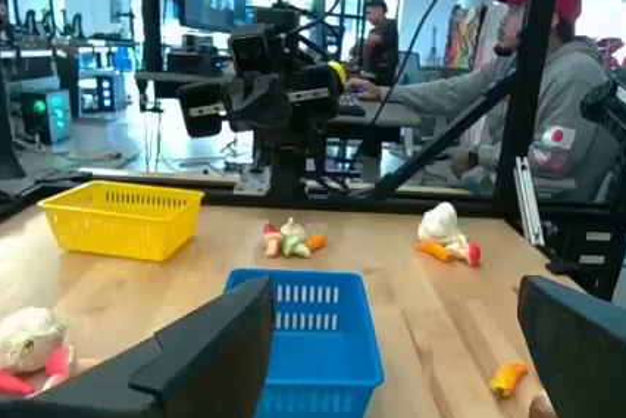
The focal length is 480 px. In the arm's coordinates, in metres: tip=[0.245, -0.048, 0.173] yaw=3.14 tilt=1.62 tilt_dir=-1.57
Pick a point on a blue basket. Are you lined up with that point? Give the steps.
Blue basket: pixel (307, 351)
Where the gripper would land, going straight down: below the picture
Error right in the picture ≈ -0.037 m
Error up in the picture ≈ 0.255 m
Picture right, in the arm's axes = (cos(yaw), sin(yaw)) = (cos(3.14), sin(3.14)) = (-1.000, 0.002)
Picture up, in the arm's axes = (-sin(yaw), cos(yaw)) = (-0.002, -1.000)
Move = error right × picture right + error up × picture up = -0.037 × (-1.000, 0.002) + 0.255 × (-0.002, -1.000) = (0.036, -0.255) m
New position = tip + move = (0.245, -0.048) + (0.036, -0.255) = (0.281, -0.303) m
Length of the move = √(0.036² + (-0.255)²) = 0.258 m
Lined up (within 0.02 m)? 0.258 ≥ 0.02, so no
